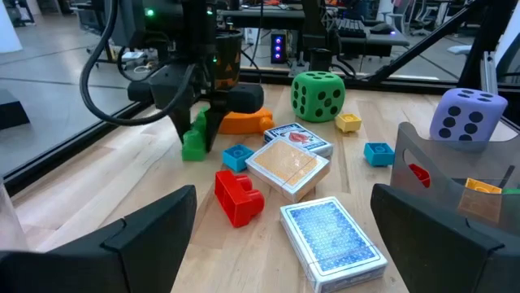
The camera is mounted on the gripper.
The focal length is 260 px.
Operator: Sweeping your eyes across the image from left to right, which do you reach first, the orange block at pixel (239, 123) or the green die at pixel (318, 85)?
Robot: the orange block
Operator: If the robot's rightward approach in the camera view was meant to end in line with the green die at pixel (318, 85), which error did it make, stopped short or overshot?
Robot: stopped short
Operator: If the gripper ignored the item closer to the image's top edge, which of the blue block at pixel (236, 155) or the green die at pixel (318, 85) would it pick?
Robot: the blue block
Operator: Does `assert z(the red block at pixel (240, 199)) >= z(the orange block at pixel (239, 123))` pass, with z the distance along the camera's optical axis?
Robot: no
